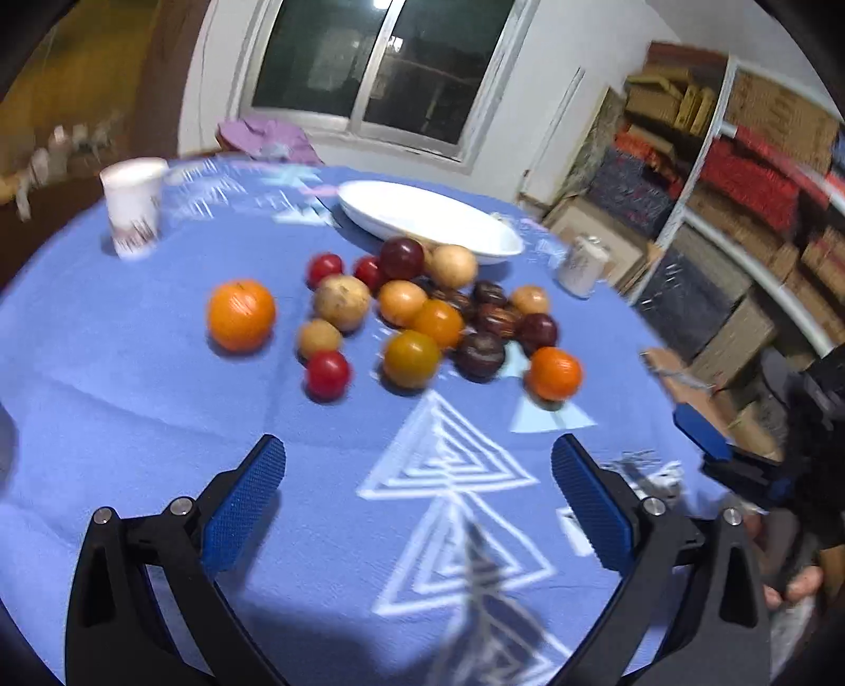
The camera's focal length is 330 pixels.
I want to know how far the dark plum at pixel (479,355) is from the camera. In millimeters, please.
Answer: approx. 235 millimeters
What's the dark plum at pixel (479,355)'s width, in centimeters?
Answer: approx. 3.6 centimeters
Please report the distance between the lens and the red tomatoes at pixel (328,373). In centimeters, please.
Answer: approx. 18.0 centimeters
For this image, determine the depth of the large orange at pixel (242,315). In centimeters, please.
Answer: approx. 17.4 centimeters
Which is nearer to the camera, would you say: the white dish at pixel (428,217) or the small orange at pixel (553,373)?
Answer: the small orange
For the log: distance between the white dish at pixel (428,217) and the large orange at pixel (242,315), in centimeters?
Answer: approx. 38.2 centimeters
